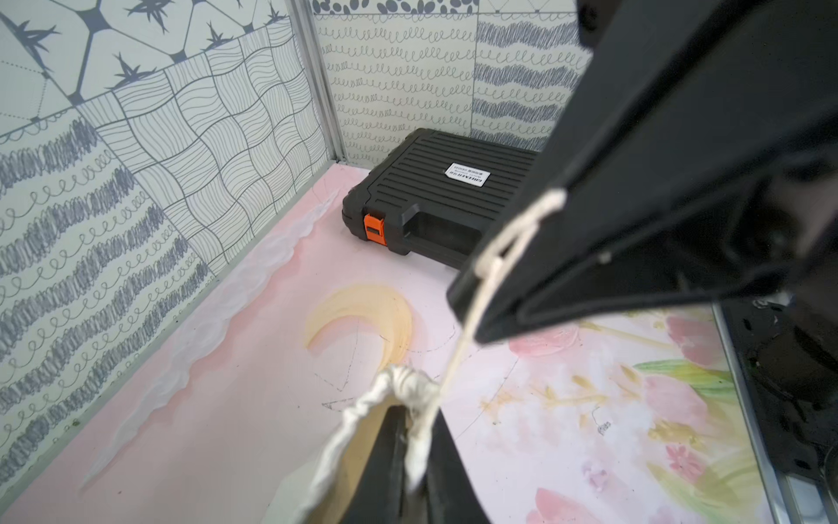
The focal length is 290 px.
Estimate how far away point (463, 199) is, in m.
0.460
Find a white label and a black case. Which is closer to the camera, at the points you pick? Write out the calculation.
White label: at (464, 173), depth: about 50.6 cm
Black case: at (437, 213), depth: about 45.1 cm
Depths: 45.1 < 50.6
Closer to the camera: black case
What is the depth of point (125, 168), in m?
0.369
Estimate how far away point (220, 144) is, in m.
0.478
